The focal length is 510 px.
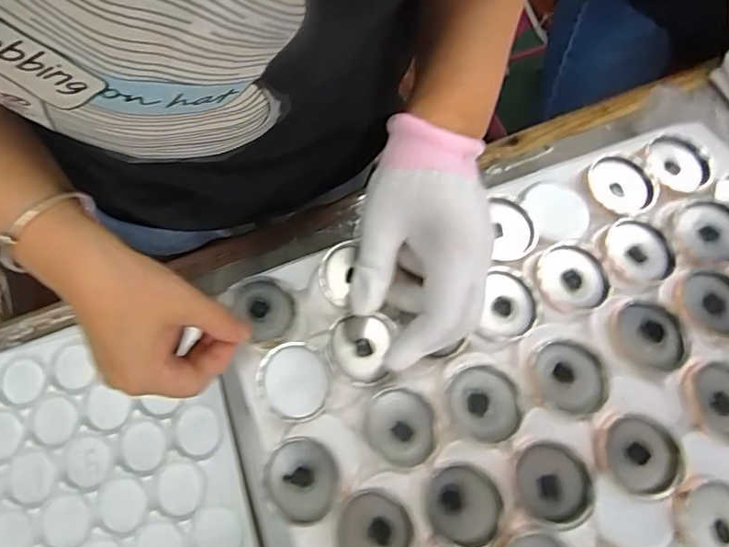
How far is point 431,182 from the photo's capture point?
0.954ft

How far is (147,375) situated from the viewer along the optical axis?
28.6cm

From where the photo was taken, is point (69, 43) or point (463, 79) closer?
point (69, 43)

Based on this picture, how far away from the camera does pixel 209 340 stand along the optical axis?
0.34 metres

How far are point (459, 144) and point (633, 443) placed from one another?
0.22 meters

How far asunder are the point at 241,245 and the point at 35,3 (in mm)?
450

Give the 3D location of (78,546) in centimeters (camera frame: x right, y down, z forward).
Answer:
(-27.9, 26.2, 49.2)

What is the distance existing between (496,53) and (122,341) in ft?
0.91

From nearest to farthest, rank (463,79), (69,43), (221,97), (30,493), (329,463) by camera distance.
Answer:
1. (69,43)
2. (221,97)
3. (463,79)
4. (329,463)
5. (30,493)

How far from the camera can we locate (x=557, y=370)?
374 mm

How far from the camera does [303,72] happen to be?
0.852ft

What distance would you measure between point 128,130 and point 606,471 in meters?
0.34

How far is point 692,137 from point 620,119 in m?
0.30

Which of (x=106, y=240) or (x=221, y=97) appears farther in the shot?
(x=106, y=240)

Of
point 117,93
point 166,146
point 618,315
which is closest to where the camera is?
point 117,93

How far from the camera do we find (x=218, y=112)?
23.9cm

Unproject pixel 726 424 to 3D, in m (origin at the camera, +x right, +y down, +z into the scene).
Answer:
(0.226, 0.092, 0.383)

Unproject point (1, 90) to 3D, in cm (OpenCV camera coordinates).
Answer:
(-15.3, -7.6, 18.8)

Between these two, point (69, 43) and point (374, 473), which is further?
point (374, 473)

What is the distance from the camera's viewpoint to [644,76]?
0.88 metres

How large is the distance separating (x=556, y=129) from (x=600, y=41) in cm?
28.3

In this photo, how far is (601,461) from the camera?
0.36m

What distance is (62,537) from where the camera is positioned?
492 millimetres
